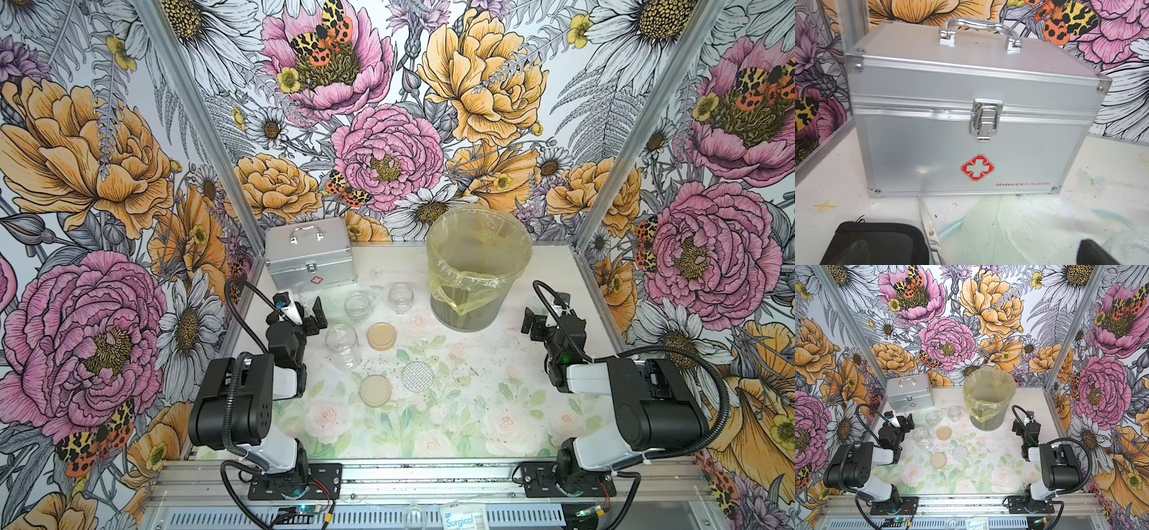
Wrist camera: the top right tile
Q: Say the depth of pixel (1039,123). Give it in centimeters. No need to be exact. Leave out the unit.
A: 22
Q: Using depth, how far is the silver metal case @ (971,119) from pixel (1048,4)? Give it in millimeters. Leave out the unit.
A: 276
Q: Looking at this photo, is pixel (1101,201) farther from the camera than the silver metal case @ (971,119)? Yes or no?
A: yes
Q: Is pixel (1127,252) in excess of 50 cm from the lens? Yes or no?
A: no
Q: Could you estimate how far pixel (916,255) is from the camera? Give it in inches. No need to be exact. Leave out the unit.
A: 7
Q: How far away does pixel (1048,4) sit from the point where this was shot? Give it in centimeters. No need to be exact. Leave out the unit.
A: 36
